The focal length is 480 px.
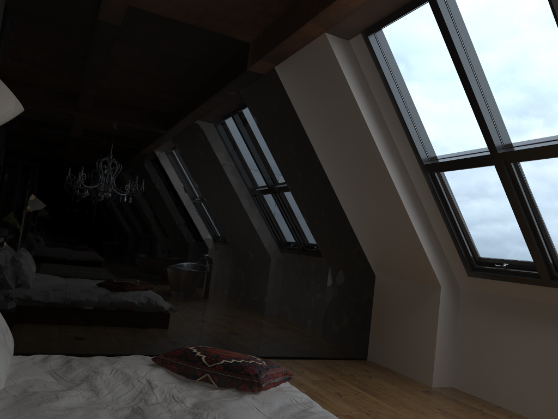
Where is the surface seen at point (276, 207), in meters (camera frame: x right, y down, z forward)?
(-0.03, -0.02, 5.34)

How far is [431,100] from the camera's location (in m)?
4.13

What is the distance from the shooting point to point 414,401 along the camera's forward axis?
4.25m

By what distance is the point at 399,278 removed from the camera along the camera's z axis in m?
5.47

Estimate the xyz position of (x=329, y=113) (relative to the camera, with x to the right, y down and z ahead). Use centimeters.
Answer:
(52, -98, 496)

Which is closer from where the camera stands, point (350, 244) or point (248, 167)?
point (248, 167)

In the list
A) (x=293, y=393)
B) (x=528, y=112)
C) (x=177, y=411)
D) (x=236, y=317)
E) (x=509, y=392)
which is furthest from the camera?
(x=236, y=317)

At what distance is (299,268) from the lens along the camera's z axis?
215 inches

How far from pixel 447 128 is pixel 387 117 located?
65 centimetres

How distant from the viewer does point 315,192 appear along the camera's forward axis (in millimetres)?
5559

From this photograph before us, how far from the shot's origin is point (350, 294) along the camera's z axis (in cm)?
573

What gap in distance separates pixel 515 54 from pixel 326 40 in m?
1.70

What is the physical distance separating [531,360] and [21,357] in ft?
13.0

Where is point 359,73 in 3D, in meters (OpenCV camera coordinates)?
(0.75, -1.27, 4.54)

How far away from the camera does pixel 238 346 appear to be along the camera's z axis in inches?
201

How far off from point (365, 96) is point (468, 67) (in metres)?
1.11

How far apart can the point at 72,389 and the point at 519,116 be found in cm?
337

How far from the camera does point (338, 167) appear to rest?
210 inches

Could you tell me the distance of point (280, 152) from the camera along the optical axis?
538cm

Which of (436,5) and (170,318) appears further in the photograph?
(170,318)

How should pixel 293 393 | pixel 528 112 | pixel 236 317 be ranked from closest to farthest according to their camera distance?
1. pixel 293 393
2. pixel 528 112
3. pixel 236 317

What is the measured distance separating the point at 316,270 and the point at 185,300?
1.55 m

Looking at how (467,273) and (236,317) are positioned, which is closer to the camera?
(467,273)
